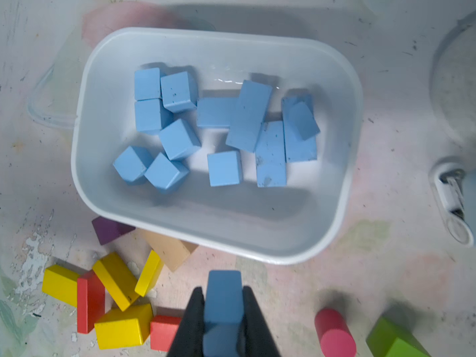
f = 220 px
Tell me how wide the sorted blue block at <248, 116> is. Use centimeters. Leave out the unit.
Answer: 3.1
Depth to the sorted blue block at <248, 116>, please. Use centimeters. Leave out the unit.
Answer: 21.6
